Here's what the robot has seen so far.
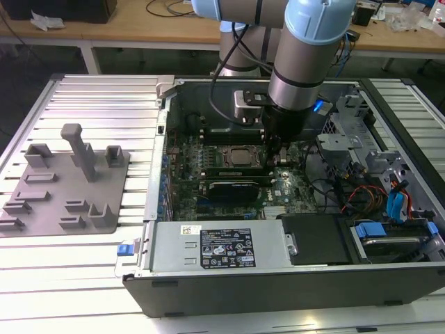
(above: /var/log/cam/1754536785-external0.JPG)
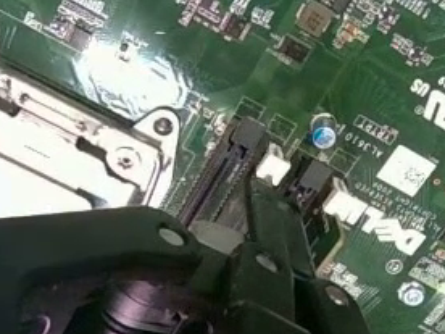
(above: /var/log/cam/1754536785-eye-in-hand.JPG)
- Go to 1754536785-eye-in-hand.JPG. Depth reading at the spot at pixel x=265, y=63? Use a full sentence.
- Measured from the camera, the spot at pixel x=265, y=63 is 6.9 inches away.
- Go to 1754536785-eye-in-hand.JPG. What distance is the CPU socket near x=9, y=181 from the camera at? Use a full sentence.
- The CPU socket near x=9, y=181 has a depth from the camera of 7.2 inches.
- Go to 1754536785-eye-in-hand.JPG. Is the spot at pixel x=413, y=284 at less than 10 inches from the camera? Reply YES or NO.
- YES.
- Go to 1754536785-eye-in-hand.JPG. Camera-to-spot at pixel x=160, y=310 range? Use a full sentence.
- From the lens, the spot at pixel x=160, y=310 is about 4.5 inches away.
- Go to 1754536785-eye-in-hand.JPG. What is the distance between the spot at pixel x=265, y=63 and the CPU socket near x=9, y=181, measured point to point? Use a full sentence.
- Between the spot at pixel x=265, y=63 and the CPU socket near x=9, y=181, the distance is 3.1 inches.
